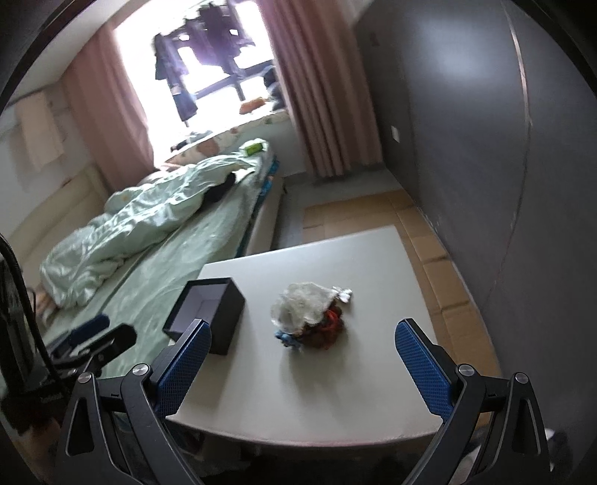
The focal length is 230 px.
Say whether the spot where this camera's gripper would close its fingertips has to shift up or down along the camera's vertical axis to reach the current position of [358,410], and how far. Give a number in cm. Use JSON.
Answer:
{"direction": "down", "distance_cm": 13.4}

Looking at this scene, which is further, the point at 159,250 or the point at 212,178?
the point at 212,178

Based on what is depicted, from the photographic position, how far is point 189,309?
380 millimetres

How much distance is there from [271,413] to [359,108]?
5.573 ft

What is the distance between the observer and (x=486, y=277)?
562 millimetres

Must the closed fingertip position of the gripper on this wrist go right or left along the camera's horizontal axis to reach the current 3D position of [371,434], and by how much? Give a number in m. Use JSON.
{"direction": "right", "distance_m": 0.072}

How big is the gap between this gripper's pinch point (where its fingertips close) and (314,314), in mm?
156

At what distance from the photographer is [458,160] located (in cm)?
58.7

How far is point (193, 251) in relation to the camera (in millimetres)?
609

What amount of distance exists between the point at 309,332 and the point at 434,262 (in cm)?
79.2

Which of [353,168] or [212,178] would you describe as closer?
[212,178]

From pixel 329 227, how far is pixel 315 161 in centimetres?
62.5

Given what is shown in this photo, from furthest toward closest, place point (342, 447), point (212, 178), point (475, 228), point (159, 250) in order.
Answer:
point (212, 178)
point (159, 250)
point (475, 228)
point (342, 447)

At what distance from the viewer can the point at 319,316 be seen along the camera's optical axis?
27.8cm

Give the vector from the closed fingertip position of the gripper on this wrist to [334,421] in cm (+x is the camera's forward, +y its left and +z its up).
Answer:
(7.7, -3.5, -14.6)

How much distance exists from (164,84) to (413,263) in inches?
108.48

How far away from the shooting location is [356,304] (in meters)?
0.324

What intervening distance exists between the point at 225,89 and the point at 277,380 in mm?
2824

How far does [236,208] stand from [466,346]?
0.931m

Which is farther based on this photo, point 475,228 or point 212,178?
point 212,178

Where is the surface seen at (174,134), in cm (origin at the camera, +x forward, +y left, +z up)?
(208.4, 147.8, 142.3)

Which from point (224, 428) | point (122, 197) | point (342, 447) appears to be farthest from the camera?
point (122, 197)

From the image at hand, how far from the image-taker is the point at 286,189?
182.3cm

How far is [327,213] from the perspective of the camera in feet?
4.514

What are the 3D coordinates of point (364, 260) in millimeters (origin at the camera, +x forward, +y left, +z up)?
(382, -106, -5)

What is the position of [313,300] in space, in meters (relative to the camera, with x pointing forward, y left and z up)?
(0.289, -0.015, -0.055)

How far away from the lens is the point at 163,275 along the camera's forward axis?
553 millimetres
